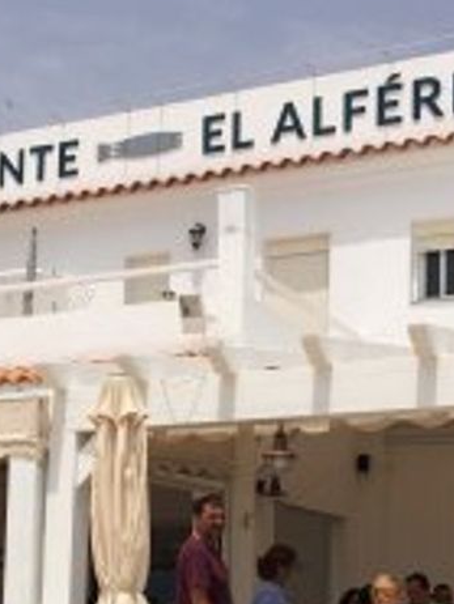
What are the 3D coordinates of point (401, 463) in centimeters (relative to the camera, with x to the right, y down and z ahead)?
(204, 189, 1608)

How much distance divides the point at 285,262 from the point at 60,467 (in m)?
7.31

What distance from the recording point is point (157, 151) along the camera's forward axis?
64.1 feet

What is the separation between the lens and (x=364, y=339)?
16.5 metres

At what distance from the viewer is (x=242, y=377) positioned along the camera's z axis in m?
10.2

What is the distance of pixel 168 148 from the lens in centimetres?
1951

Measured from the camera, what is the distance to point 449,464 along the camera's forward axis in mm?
15888

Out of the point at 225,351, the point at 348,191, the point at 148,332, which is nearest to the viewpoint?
the point at 225,351

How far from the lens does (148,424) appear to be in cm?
1038

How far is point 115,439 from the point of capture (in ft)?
29.3

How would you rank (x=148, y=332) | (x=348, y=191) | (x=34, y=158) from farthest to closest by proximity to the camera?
(x=34, y=158), (x=348, y=191), (x=148, y=332)

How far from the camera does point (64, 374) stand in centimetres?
1081

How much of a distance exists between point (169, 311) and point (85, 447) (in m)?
3.78

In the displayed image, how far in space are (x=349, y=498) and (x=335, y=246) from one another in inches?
128

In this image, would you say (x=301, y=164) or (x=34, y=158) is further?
(x=34, y=158)

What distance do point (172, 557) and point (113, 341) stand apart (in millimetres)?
2548

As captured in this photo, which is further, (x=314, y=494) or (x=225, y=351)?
(x=314, y=494)

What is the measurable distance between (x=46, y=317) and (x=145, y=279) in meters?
3.57

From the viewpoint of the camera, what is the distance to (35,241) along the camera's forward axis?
1925 cm

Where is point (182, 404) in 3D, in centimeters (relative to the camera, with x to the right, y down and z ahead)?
(-34, 78, 1041)

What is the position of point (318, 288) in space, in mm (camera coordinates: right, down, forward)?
(1133, -162, 17245)

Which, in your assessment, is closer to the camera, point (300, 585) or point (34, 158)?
point (300, 585)

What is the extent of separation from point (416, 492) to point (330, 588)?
151cm
